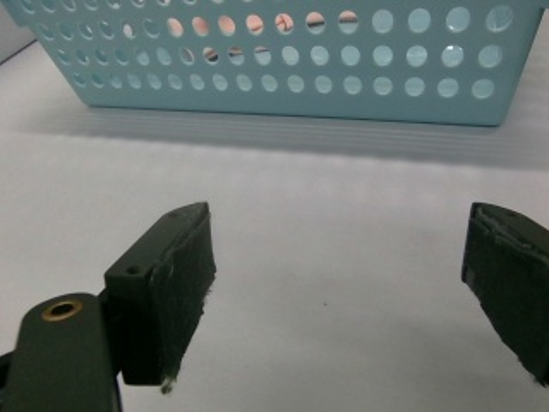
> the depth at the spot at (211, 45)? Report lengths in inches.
7.6 inches
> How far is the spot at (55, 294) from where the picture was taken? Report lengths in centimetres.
15.9 centimetres
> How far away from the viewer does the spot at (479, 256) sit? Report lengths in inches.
3.4 inches
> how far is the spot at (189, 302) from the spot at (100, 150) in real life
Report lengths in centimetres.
17.4 centimetres
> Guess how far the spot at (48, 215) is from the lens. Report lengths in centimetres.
19.6 centimetres
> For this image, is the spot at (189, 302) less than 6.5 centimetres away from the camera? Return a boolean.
false
